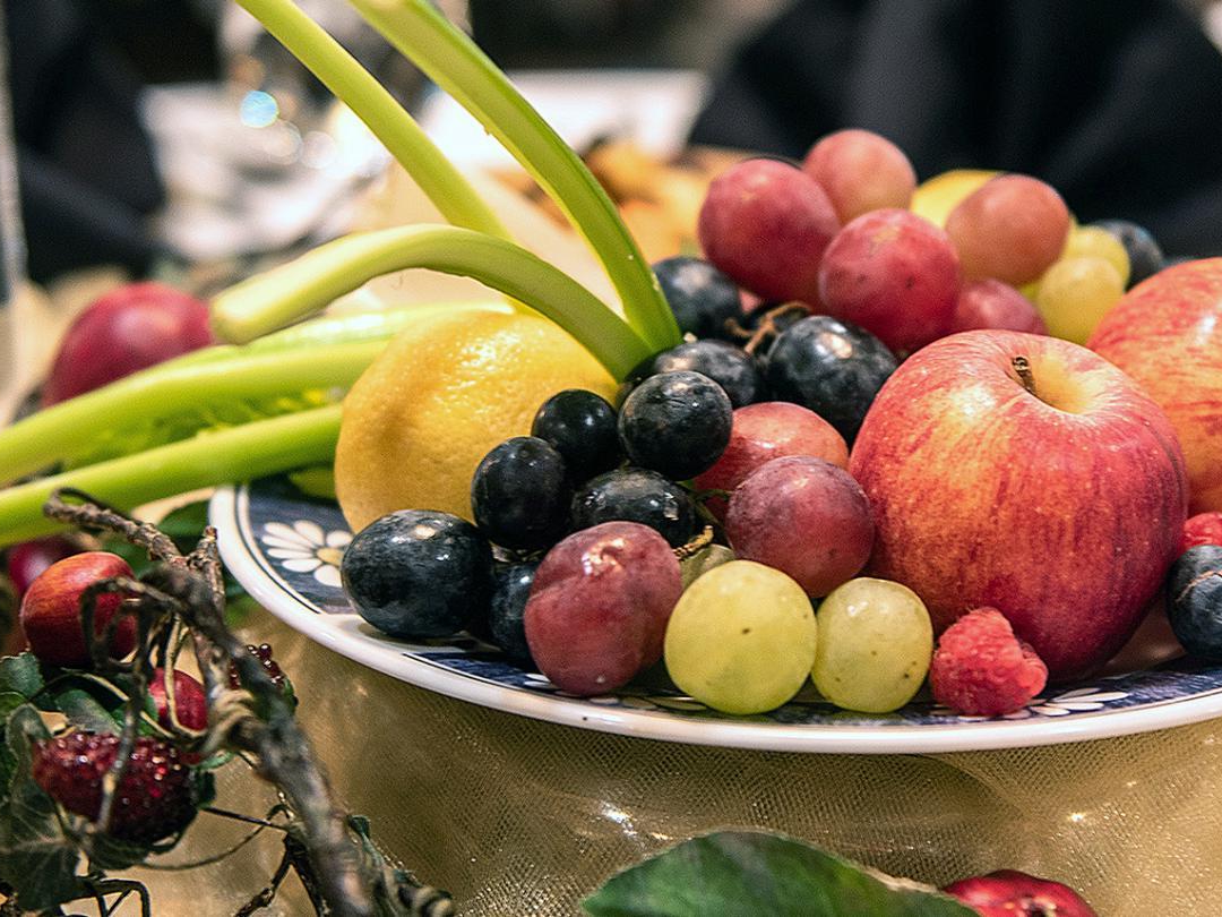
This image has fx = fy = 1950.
Along its longest axis, how long is the red raspberry located at <137, 790>? (in centimeters) Approx. 2.9 cm.
Check whether the red apple located at <1024, 490> measures more than 10 cm from side to side. Return a boolean. False
How far off is the blue and white patterned plate located at <653, 710> from whoever took this picture? (in centimeters) Approx. 36.7 cm.
Judging by the image, how wide do you think the red grape located at <602, 607> is? (in centimeters) Approx. 2.7 cm.
